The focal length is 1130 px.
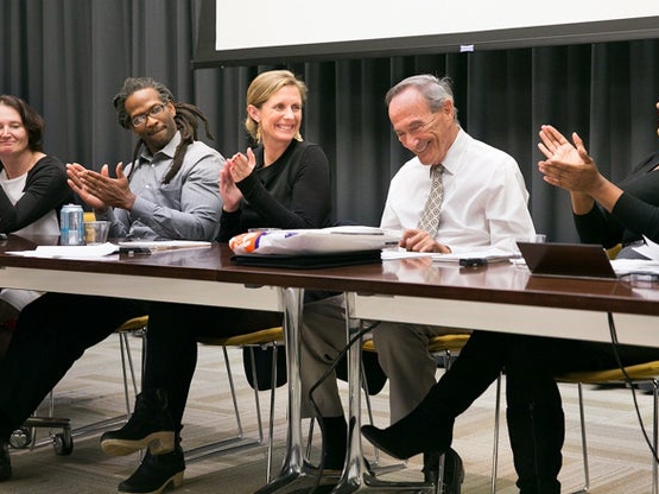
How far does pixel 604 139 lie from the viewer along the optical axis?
429 cm

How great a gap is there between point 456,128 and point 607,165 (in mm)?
1522

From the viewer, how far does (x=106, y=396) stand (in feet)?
13.7

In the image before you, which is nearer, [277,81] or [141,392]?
[141,392]

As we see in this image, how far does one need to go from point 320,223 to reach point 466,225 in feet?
1.73

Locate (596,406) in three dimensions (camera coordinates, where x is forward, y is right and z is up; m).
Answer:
(3.93, 0.93, -0.56)

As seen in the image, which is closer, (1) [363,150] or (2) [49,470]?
(2) [49,470]

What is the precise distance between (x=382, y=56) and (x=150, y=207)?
5.52ft

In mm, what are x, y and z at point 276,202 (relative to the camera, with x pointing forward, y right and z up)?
(3074, -145, 121)

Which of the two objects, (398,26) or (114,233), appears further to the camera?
(398,26)

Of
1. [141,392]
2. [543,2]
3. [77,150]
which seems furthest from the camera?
[77,150]

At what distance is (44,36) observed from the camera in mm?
6134

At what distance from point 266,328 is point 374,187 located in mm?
2144

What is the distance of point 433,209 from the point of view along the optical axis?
295cm

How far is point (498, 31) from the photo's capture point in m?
4.30

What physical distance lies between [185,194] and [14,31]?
3260mm

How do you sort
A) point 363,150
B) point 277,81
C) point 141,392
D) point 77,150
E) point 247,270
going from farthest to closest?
point 77,150 → point 363,150 → point 277,81 → point 141,392 → point 247,270

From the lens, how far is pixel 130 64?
580cm

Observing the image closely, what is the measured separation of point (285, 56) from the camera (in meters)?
4.90

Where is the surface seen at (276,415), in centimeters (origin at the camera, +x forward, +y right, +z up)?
(379, -18, -56)

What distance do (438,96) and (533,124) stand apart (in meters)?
1.60

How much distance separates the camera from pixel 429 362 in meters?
2.55

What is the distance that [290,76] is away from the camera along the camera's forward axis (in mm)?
3497
